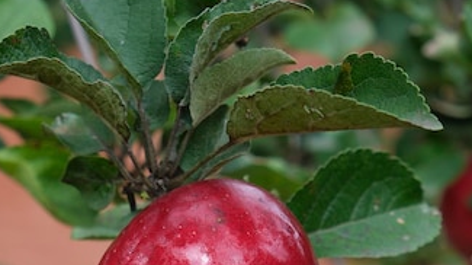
Q1. Camera distance of the sunlit leaf at (55,73)? Measure in mm. Answer in JSON.
A1. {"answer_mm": 499}

